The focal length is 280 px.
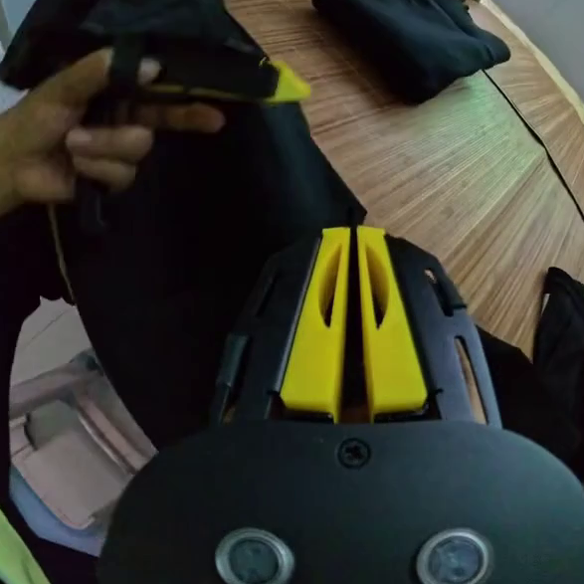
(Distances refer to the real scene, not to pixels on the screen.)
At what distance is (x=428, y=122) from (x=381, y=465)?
43.3 cm

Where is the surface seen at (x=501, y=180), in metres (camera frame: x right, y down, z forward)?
(0.338, -0.176, 0.340)

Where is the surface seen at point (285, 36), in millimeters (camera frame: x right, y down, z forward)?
(-34, -363, 300)

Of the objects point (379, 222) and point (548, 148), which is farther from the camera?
point (548, 148)

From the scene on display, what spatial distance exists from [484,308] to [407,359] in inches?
12.03

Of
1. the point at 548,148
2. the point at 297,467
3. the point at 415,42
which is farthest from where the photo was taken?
the point at 548,148

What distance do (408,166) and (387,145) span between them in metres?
0.038

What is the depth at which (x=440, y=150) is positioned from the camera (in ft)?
1.046

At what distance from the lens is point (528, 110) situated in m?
0.416

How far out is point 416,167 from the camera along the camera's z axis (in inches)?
12.00

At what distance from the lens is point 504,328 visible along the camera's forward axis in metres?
0.295

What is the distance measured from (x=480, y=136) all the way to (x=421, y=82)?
0.528 ft

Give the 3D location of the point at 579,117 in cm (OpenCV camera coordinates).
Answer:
(112.1, -66.8, 55.0)

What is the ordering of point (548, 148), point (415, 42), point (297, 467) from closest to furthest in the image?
point (297, 467)
point (415, 42)
point (548, 148)

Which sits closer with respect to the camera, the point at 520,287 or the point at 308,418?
the point at 308,418

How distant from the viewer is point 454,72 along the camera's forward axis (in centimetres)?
27.9

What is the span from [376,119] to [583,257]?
53.2 cm

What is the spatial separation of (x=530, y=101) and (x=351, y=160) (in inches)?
26.47

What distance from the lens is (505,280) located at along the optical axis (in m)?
0.307

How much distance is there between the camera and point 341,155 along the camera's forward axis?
285 mm

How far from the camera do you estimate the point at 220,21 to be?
248 millimetres

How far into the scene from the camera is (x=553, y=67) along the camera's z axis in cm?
61.5
